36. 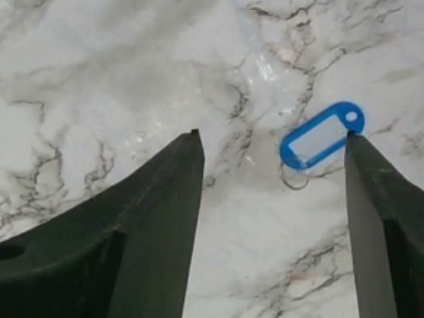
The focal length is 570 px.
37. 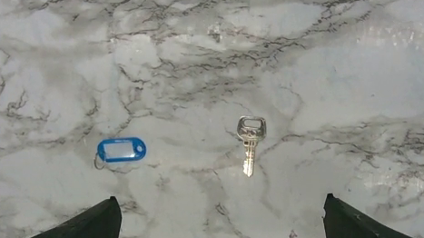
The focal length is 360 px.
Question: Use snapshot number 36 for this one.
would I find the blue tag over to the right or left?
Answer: right

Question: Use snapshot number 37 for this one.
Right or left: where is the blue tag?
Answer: left

